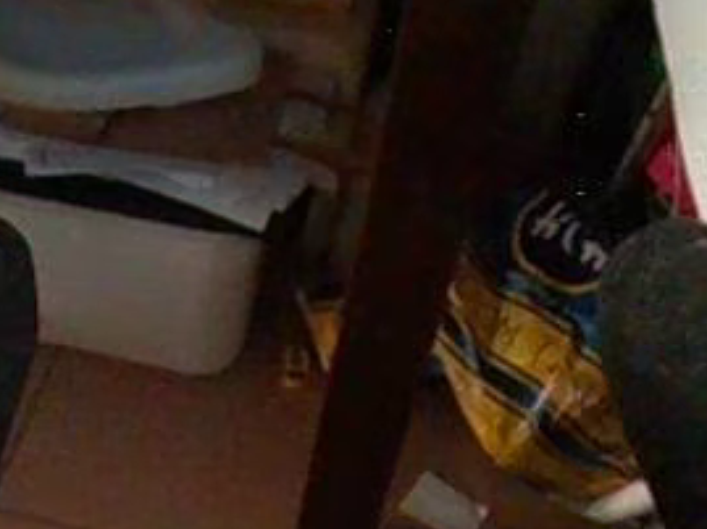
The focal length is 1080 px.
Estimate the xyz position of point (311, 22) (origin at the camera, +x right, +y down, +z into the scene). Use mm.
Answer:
(-41, -229, 1006)

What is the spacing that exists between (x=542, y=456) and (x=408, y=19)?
1.526 feet

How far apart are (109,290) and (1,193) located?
128 mm

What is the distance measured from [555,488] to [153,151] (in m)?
0.434

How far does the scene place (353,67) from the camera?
100.3 cm

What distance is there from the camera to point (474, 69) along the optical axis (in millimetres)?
556

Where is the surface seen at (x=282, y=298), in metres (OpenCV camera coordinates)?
(-0.070, 0.033, 1.040)

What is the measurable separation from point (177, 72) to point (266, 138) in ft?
0.320

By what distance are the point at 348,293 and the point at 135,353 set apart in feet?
1.289

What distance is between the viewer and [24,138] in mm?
891

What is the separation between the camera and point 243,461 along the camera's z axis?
36.52 inches

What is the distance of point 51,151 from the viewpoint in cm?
89.2

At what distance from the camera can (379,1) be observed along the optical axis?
1029 mm

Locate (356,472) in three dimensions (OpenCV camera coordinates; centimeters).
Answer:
(0.1, 15.2, 79.9)

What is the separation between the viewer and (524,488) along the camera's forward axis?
0.970 metres

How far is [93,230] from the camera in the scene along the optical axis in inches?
35.91

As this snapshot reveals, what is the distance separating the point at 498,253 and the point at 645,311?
85.4 centimetres

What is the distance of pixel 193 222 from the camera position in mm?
899
